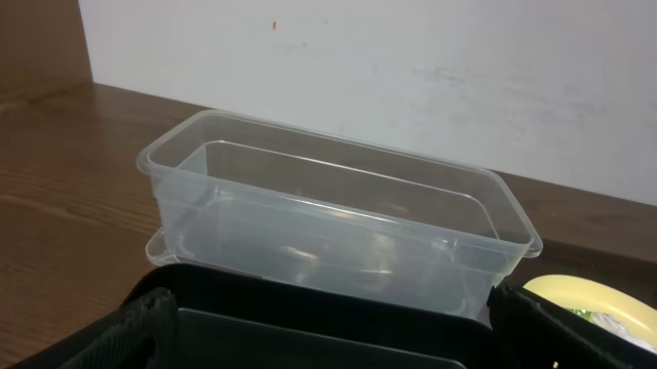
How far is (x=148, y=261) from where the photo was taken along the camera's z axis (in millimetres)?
294

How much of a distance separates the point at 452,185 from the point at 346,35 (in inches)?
12.45

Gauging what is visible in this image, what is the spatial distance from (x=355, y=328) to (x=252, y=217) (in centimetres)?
11.7

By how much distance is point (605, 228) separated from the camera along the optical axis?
0.492 meters

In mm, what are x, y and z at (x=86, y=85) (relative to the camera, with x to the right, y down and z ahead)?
(-452, -184, 611)

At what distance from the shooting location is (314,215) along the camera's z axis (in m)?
0.244

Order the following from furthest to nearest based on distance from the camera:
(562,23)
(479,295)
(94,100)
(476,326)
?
(94,100), (562,23), (479,295), (476,326)

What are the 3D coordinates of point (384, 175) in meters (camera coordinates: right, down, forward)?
(0.057, -0.010, 0.359)

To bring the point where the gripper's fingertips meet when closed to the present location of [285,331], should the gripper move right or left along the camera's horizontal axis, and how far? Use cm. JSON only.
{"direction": "left", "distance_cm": 3.4}

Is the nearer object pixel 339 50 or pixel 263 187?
pixel 263 187

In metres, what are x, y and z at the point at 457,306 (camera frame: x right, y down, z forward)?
(0.111, 0.107, 0.292)

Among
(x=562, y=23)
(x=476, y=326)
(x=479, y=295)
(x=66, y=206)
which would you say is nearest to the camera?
(x=476, y=326)

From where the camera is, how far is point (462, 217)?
1.174ft

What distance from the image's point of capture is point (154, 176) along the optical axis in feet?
0.810

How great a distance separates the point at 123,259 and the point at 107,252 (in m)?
0.018

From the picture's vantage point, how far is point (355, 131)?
605 mm

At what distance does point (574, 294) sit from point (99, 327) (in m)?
0.407

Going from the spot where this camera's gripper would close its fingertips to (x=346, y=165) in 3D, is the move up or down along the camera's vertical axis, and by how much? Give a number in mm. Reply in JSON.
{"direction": "up", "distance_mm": 55}

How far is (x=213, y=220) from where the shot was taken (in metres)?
0.264

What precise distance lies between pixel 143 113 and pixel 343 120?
0.339 metres

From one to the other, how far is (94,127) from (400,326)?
49.9 cm

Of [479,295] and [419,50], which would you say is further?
[419,50]

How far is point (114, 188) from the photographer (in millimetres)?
374

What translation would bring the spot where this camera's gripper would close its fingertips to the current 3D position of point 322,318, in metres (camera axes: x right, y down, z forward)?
(-0.005, 0.069, 0.161)

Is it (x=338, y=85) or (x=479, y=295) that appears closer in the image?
(x=479, y=295)

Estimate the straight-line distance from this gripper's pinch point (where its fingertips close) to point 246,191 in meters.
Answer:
0.159

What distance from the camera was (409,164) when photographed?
349mm
